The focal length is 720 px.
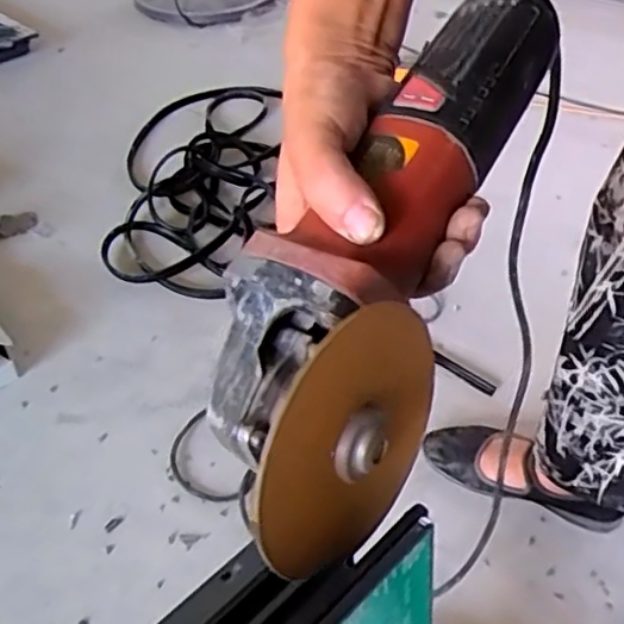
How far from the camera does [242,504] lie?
943mm

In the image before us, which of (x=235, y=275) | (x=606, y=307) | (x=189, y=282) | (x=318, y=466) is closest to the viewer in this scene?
(x=318, y=466)

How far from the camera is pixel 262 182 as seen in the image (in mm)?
1505

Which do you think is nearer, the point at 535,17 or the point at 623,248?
the point at 535,17

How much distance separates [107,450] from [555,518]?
0.608m

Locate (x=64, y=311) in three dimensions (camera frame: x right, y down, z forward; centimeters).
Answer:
(-41.8, -0.3, 122.0)

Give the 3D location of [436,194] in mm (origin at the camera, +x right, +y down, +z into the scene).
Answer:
(54, -51, 307)

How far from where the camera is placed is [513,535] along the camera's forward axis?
0.924 metres

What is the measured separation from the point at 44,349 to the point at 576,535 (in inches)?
32.55

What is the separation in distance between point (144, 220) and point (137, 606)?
30.46 inches

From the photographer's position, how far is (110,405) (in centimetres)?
107.6

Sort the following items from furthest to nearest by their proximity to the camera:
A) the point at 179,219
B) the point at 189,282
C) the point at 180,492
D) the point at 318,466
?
the point at 179,219 > the point at 189,282 > the point at 180,492 > the point at 318,466

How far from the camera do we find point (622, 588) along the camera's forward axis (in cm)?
86.6

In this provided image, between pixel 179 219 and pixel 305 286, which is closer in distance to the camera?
pixel 305 286

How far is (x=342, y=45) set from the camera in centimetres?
33.8

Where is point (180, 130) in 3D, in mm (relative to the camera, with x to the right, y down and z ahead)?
(-302, -419, 1625)

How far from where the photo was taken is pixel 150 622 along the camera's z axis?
2.751 feet

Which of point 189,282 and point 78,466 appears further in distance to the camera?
point 189,282

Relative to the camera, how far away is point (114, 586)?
86.9cm

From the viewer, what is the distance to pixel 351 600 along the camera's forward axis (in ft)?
0.816

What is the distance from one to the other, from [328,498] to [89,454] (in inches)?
32.68

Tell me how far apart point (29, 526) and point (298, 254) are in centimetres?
79.9

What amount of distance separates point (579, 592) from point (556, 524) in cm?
8.8
